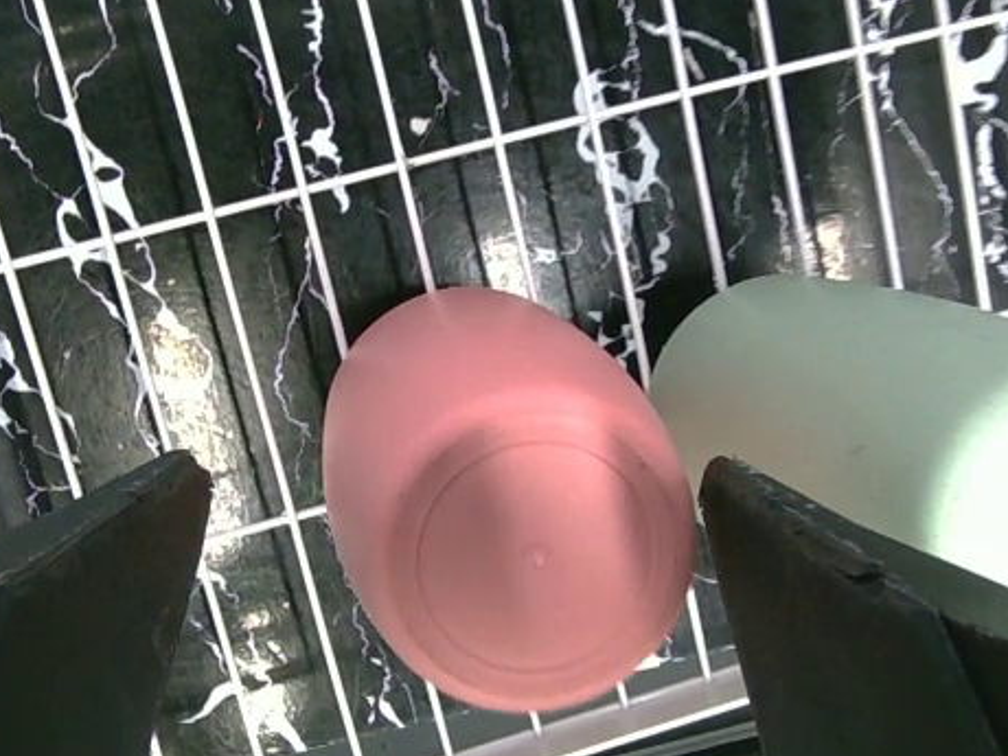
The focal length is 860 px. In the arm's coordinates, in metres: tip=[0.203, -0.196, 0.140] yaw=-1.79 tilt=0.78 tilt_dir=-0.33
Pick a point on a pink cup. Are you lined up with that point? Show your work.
Pink cup: at (507, 498)
Spot straight below the gripper: (458, 478)
Gap right in the image ≈ 0.006 m
Gap up in the image ≈ 0.002 m
Image right, in the arm's axes = (cos(yaw), sin(yaw)) = (cos(-1.79), sin(-1.79)) = (-0.217, -0.976)
Image up, in the arm's axes = (-sin(yaw), cos(yaw)) = (0.976, -0.217)
Move = gap right × image right + gap up × image up = 0.006 × (-0.217, -0.976) + 0.002 × (0.976, -0.217) = (0.001, -0.006) m
Target = tip + move = (0.203, -0.196) + (0.001, -0.006) = (0.204, -0.202) m
Distance to move = √(0.001² + (-0.006)²) = 0.006 m
Lined up (within 0.02 m)? 0.006 < 0.02, so yes
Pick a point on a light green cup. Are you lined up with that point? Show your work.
Light green cup: at (917, 437)
Spot straight below the gripper: (458, 478)
Gap right in the image ≈ 0.075 m
Gap up in the image ≈ 0.011 m
Image right, in the arm's axes = (cos(yaw), sin(yaw)) = (cos(-1.79), sin(-1.79)) = (-0.217, -0.976)
Image up, in the arm's axes = (-sin(yaw), cos(yaw)) = (0.976, -0.217)
Move = gap right × image right + gap up × image up = 0.075 × (-0.217, -0.976) + 0.011 × (0.976, -0.217) = (-0.006, -0.076) m
Target = tip + move = (0.203, -0.196) + (-0.006, -0.076) = (0.197, -0.272) m
Distance to move = √((-0.006)² + (-0.076)²) = 0.076 m
Lined up (within 0.02 m)? 0.076 ≥ 0.02, so no
